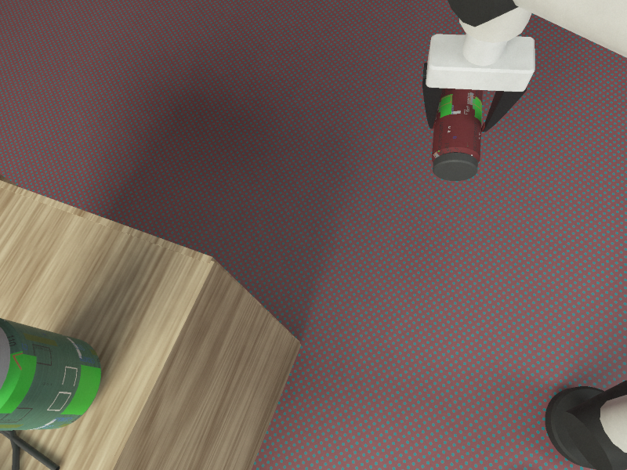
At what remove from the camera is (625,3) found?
0.926 feet

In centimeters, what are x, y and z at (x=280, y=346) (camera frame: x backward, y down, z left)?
(-68.7, 16.9, 4.9)

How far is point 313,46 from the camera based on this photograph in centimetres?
107.4

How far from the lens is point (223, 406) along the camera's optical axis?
0.526 metres

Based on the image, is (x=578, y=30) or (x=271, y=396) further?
(x=271, y=396)

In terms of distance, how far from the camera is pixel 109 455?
34.2 centimetres

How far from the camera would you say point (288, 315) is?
839mm

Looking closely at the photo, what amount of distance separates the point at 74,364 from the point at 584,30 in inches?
17.19

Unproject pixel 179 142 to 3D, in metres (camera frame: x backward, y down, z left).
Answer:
(-1.021, -0.207, 0.300)

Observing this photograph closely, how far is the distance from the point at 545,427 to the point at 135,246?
2.199 ft

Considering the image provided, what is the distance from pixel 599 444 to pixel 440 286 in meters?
0.329

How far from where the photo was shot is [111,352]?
37.3cm

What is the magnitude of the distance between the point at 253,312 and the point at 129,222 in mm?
553

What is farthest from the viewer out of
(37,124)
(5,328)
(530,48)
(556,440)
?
(37,124)

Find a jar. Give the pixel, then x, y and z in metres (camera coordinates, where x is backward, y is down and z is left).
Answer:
[458,134], at (-0.615, -0.136, -0.195)

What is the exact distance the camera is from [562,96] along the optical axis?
0.932m

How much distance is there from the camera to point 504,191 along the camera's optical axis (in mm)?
872

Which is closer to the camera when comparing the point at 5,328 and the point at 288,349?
the point at 5,328
